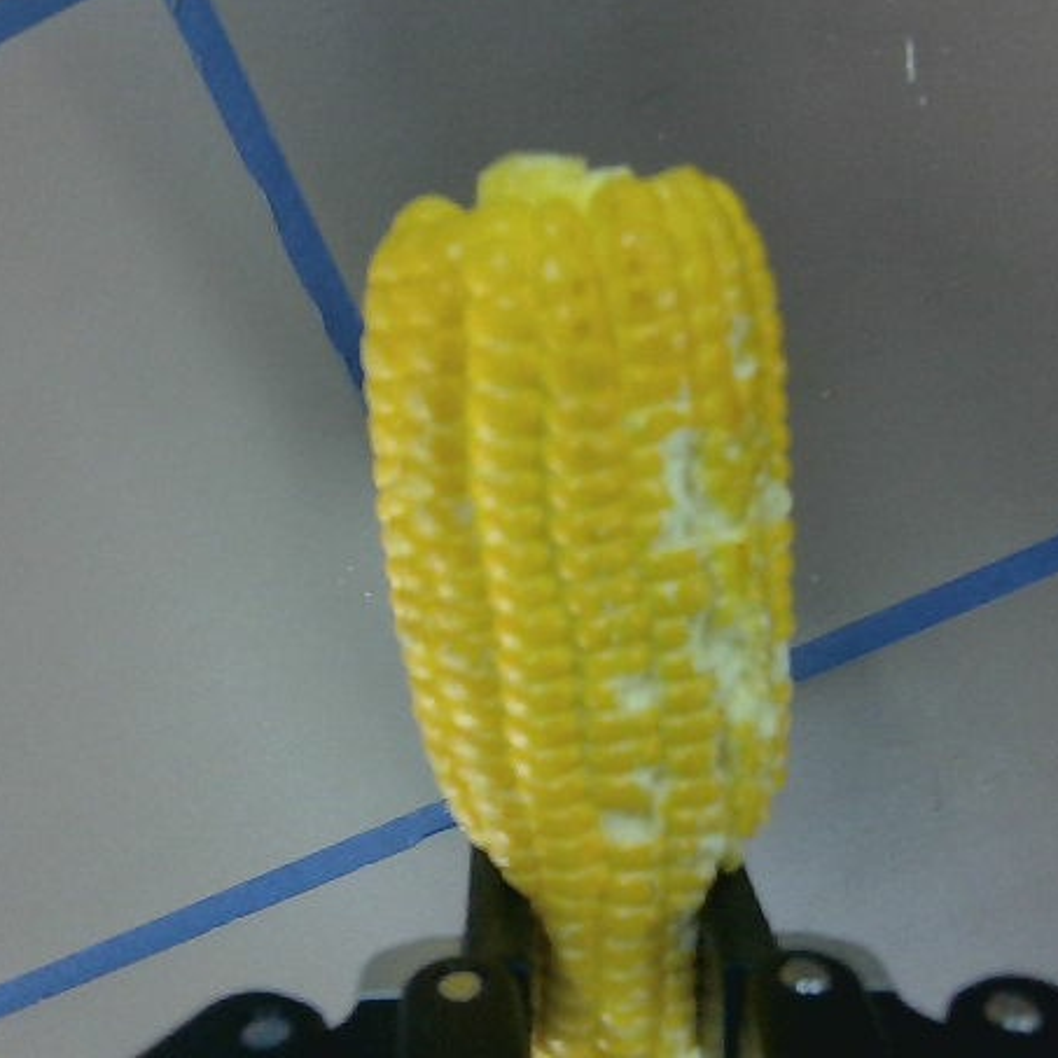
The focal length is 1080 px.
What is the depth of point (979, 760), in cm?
30.4
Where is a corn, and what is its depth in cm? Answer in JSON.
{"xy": [573, 358], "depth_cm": 11.3}
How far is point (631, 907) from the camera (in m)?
0.13
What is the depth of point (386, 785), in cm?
30.9
